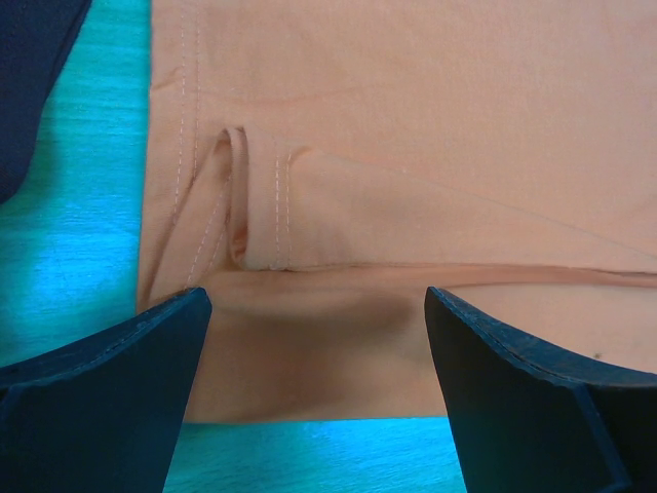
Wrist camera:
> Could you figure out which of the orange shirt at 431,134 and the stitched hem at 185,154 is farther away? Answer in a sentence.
Checking the orange shirt at 431,134 against the stitched hem at 185,154, the farther from the camera turns out to be the orange shirt.
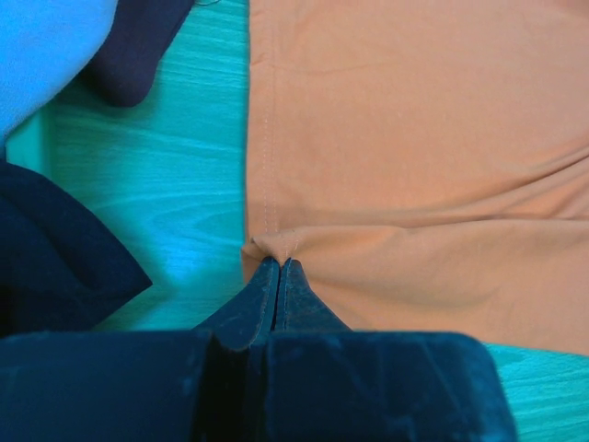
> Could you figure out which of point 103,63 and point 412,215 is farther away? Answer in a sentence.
Checking point 103,63 against point 412,215, the farther from the camera turns out to be point 412,215.
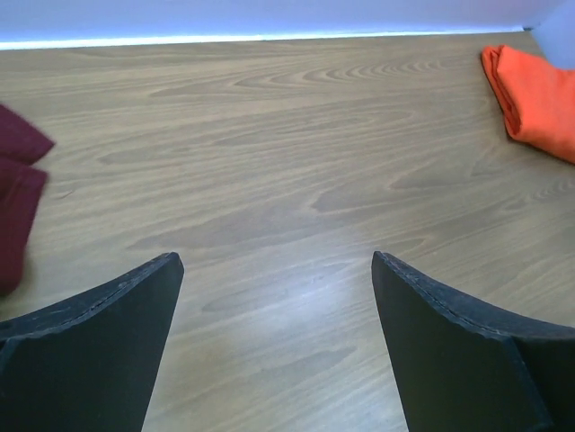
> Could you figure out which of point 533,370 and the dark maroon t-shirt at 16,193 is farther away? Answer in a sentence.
Checking point 533,370 against the dark maroon t-shirt at 16,193, the farther from the camera turns out to be the dark maroon t-shirt at 16,193.
